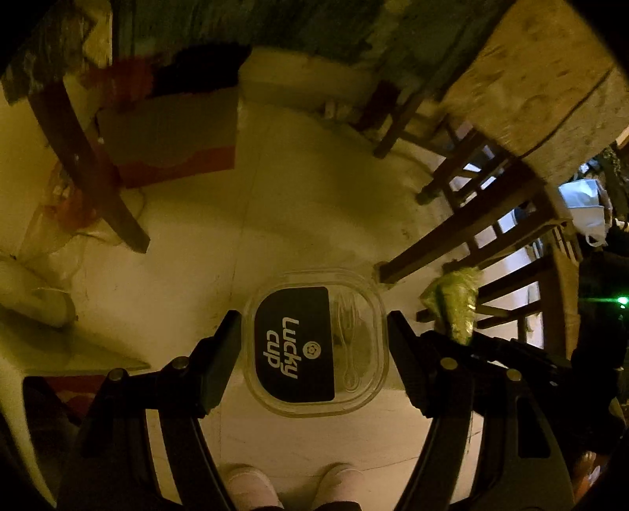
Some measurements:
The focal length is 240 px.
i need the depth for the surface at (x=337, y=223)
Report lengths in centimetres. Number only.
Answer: 66.2
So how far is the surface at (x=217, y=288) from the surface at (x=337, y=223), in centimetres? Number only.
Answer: 35.7
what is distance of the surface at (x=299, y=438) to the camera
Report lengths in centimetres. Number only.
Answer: 42.1
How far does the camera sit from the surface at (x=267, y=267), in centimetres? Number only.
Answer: 56.0
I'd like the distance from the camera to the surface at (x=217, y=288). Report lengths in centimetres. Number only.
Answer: 50.8
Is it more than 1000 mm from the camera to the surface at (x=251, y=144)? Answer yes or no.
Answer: no
